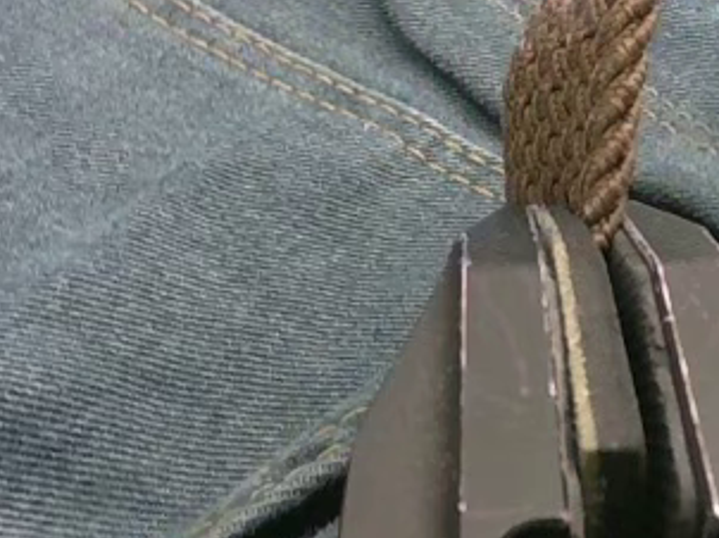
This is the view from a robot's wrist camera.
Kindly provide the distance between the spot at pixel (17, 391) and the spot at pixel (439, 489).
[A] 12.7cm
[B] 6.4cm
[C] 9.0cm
[C]
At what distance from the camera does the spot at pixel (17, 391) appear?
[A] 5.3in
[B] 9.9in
[A]
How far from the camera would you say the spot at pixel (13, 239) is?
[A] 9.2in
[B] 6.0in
[B]
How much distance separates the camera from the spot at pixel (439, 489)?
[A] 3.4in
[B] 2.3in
[B]
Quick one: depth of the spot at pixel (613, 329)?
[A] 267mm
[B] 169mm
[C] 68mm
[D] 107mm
[C]
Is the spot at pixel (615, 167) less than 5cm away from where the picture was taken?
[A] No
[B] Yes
[A]
